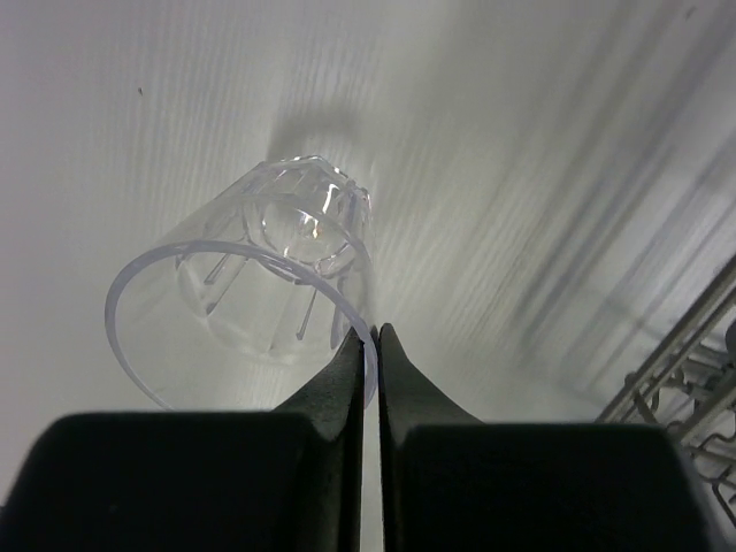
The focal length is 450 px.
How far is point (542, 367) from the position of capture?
10.64 inches

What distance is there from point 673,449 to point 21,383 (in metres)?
0.394

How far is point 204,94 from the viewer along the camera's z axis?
0.209 m

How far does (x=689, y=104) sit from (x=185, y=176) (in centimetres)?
23.8

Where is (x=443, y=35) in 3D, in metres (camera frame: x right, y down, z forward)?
(0.029, -0.103, 0.190)

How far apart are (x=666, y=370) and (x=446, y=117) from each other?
19.4cm

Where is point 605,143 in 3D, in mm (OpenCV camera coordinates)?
(106, -62, 206)

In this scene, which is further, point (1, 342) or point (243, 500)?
point (1, 342)

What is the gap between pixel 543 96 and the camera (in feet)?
0.650

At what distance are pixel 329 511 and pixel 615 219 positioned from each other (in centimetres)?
21.7

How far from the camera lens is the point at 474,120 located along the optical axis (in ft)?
0.675

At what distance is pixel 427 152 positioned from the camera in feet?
0.703

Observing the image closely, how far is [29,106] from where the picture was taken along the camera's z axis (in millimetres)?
218

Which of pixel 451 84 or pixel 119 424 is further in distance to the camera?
pixel 451 84

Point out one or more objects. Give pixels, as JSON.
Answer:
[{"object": "glass", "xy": [259, 276]}]

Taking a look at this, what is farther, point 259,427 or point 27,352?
point 27,352

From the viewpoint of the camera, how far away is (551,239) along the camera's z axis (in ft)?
0.756

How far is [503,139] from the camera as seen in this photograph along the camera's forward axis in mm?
209
